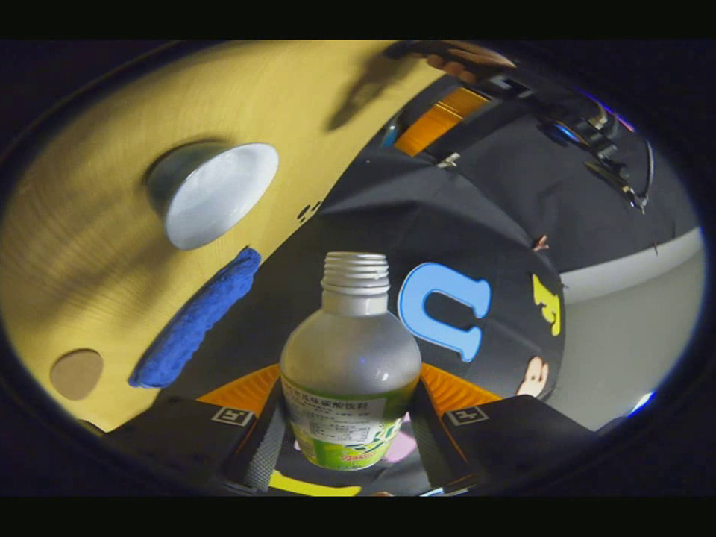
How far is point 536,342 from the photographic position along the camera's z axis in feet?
1.954

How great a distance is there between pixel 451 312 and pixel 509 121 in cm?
70.3

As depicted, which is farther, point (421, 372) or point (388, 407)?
point (421, 372)

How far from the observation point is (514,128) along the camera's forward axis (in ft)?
1.619

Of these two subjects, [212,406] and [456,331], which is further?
[456,331]

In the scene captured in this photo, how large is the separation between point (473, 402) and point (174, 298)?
11.38 inches

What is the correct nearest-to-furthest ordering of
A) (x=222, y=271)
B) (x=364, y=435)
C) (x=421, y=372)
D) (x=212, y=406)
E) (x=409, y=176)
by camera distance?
(x=212, y=406) < (x=364, y=435) < (x=421, y=372) < (x=222, y=271) < (x=409, y=176)

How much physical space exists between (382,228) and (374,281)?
517 millimetres

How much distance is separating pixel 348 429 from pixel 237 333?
0.485m

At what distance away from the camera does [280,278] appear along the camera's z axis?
566 millimetres

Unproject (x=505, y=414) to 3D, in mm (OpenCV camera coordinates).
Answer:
(58, 63, 61)

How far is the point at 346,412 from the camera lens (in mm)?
80

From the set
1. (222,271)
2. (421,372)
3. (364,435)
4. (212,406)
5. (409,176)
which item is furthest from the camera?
(409,176)

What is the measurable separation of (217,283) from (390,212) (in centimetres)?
45.0

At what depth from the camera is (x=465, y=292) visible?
1.899 ft

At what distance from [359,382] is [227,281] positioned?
29.5cm

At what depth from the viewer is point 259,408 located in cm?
7.8

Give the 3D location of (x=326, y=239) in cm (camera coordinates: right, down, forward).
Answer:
(-8.1, -8.4, 60.2)

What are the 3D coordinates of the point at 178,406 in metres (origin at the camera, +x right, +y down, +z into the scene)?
(-0.070, 0.061, 0.057)

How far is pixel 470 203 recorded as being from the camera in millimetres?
576

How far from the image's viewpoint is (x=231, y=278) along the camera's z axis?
1.022 feet

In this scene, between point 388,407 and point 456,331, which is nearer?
point 388,407

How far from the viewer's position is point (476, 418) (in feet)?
0.209
